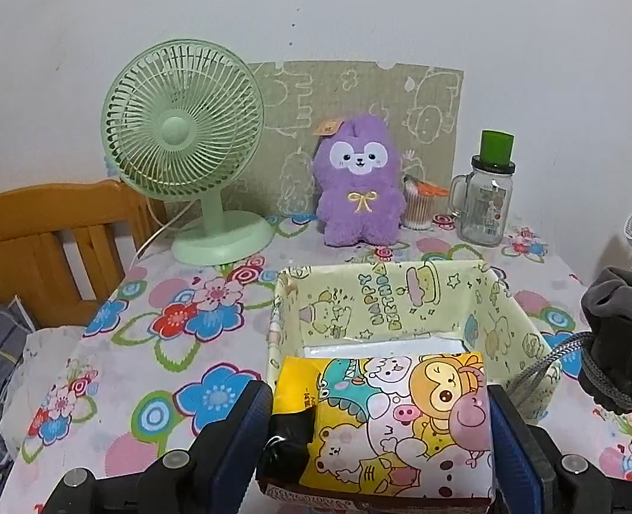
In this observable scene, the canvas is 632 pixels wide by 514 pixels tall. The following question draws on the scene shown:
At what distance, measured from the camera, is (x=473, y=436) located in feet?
0.282

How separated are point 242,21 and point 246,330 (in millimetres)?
506

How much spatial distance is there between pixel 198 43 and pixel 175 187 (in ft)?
0.615

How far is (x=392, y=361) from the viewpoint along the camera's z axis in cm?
11.0

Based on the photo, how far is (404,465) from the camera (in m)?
0.086

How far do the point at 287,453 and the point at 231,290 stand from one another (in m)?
0.399

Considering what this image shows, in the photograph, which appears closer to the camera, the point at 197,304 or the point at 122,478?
the point at 122,478

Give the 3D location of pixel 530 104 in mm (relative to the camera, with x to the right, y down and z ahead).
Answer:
(395, -305, 580)

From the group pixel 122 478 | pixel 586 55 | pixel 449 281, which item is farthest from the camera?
pixel 586 55

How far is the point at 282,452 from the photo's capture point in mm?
98

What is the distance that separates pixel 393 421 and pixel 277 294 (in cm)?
20.4

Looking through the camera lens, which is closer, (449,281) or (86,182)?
(449,281)

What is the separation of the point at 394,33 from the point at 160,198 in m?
0.456

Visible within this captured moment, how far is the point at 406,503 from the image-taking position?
0.264 ft

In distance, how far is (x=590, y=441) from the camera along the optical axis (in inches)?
9.10

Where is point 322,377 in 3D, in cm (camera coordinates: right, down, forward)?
(0.2, 3.8, 11.4)

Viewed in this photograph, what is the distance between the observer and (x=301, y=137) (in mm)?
639

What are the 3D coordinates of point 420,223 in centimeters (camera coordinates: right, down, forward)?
(18.1, -5.9, 62.4)

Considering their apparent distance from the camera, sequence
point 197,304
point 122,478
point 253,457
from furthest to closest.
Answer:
point 197,304, point 253,457, point 122,478

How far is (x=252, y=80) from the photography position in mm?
415

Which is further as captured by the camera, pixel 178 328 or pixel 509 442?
pixel 178 328

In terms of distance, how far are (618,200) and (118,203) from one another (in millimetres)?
1095

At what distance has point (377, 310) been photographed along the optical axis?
1.118ft
